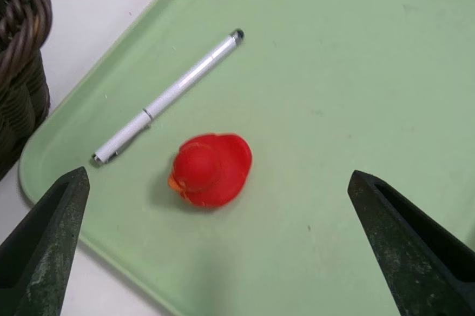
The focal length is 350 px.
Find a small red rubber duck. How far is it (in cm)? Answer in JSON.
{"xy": [211, 169], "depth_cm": 19.1}
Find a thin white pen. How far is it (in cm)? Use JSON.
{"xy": [169, 96], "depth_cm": 24.0}
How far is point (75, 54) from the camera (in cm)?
26.6
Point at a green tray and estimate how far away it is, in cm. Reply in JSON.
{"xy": [334, 105], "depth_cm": 23.4}
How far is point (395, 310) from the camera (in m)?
0.196
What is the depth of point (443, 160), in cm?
21.7
